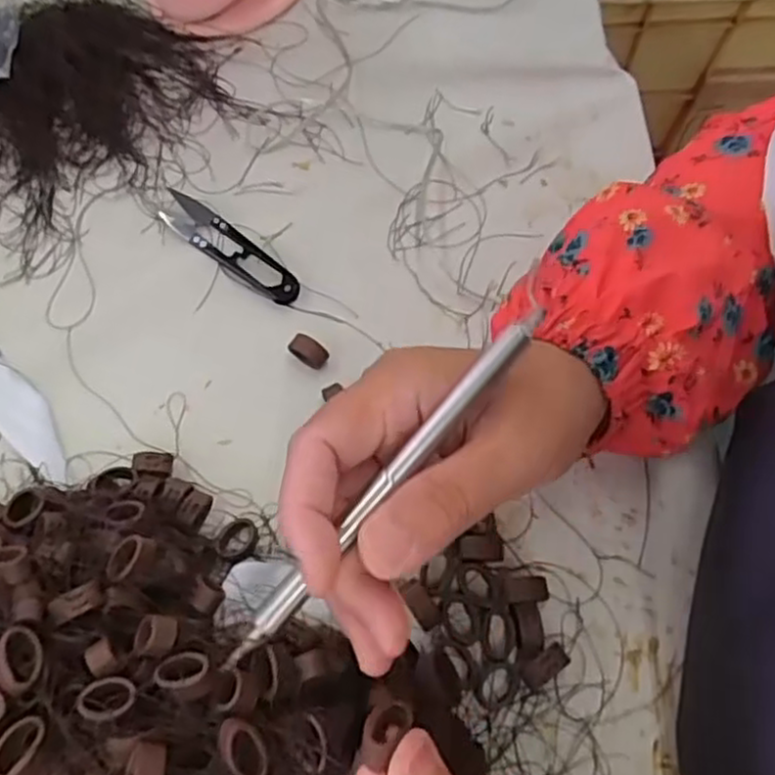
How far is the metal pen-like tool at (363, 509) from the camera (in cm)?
22.8
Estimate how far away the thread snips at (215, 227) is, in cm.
41.1
